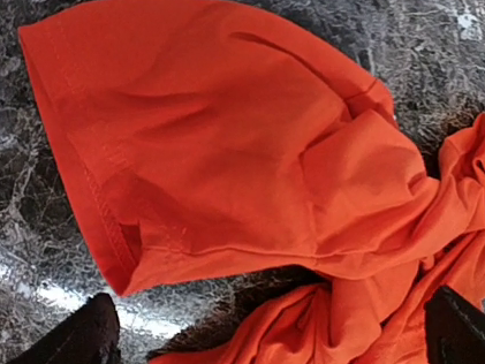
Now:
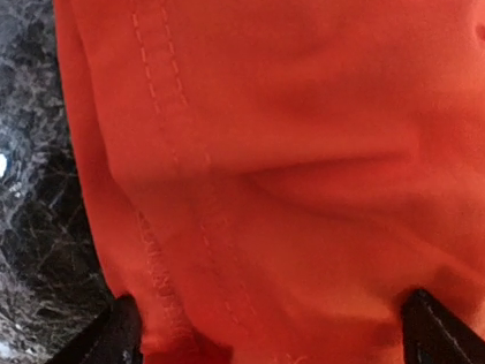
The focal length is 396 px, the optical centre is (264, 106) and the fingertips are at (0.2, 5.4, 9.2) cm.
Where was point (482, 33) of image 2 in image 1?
[238, 36]
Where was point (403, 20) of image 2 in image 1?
[187, 43]
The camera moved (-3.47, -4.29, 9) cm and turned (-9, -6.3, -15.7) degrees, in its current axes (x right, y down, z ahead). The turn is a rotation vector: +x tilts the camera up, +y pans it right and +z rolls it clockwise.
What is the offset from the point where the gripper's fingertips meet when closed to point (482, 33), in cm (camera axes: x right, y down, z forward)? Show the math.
In image 1: (238, 36)
Lens distortion: too large to triangulate
Depth by eye ≈ 8.6 cm
Right of the camera ≈ 5.4 cm
Down from the camera ≈ -1.8 cm
Offset = (right, down, depth) - fingertips = (5.4, -1.8, 8.6) - (0.2, 5.4, 9.2) = (5.2, -7.2, -0.6) cm
Is that point where the fingertips would close? no
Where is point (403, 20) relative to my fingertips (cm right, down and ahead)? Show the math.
In image 1: (187, 43)
Lens distortion: too large to triangulate
Depth by eye ≈ 8.1 cm
Right of the camera ≈ 3.0 cm
Down from the camera ≈ -1.9 cm
Offset = (right, down, depth) - fingertips = (3.0, -1.9, 8.1) - (0.2, 5.4, 9.2) = (2.8, -7.3, -1.1) cm
Is that point where the fingertips would close? no
